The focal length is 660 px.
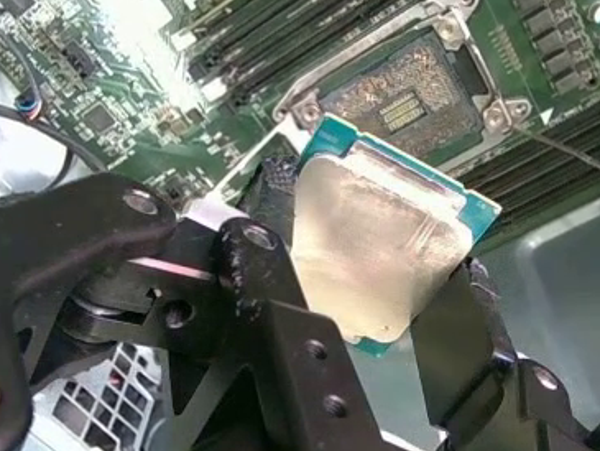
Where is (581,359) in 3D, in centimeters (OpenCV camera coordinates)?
(11.3, 5.4, 25.5)

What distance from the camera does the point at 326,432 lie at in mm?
72

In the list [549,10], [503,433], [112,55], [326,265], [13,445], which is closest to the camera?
[13,445]

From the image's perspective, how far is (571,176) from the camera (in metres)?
0.31

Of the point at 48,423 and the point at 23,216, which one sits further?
the point at 48,423

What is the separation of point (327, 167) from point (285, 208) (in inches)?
0.55

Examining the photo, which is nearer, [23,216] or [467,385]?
[23,216]

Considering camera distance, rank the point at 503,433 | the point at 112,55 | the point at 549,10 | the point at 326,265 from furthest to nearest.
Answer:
the point at 112,55 → the point at 549,10 → the point at 326,265 → the point at 503,433

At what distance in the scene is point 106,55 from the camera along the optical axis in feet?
0.98

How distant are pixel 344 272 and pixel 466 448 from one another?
0.05 metres

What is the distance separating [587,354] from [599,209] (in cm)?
9.4

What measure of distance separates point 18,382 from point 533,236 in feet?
1.00

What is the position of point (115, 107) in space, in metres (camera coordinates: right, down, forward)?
(-0.085, -0.054, 0.311)

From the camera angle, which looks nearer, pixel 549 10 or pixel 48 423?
pixel 549 10

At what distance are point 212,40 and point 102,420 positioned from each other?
198 millimetres

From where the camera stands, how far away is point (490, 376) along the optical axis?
0.397 ft

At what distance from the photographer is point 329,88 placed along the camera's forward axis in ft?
0.98

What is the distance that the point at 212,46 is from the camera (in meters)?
0.29

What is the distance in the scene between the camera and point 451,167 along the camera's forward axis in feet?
1.03

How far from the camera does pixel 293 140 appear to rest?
0.30 meters

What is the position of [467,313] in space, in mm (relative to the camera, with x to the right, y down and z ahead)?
(36, 19, 137)

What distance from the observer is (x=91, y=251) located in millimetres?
90

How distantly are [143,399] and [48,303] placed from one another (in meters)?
0.31
